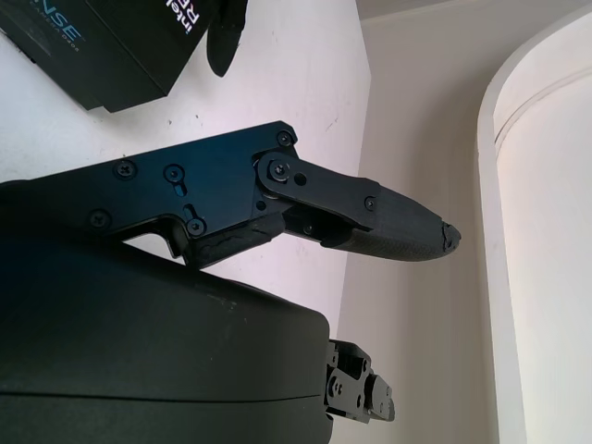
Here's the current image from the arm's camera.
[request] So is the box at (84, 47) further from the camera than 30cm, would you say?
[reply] no
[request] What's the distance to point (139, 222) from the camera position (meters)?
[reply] 0.072m
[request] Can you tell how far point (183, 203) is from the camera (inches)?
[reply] 3.0in
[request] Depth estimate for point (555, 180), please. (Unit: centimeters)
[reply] 70.6cm
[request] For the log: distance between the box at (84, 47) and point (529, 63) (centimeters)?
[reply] 82.2cm
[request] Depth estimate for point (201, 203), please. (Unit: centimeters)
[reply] 7.8cm
